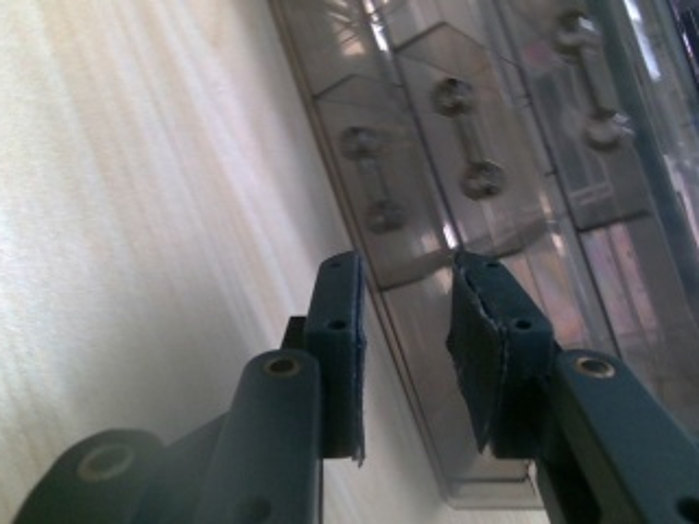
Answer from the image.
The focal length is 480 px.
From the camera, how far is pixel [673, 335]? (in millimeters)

~122 mm

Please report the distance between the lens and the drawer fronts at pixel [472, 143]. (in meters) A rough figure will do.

~0.14 m

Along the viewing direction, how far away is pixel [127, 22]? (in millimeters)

~119 mm

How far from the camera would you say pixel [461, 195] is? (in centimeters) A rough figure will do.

~14 cm

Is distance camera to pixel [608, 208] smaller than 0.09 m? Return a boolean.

false

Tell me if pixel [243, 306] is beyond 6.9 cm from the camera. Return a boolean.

true

